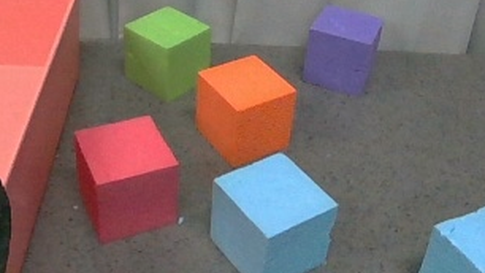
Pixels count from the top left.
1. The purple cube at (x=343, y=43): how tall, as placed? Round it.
7 cm
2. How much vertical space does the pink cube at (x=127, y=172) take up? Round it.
6 cm
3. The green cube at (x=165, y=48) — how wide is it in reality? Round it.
8 cm
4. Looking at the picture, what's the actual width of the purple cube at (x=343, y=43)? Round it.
7 cm
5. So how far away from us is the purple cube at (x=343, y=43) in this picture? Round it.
61 cm
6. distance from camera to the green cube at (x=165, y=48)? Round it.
58 cm
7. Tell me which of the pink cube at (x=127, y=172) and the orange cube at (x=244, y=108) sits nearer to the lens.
the pink cube
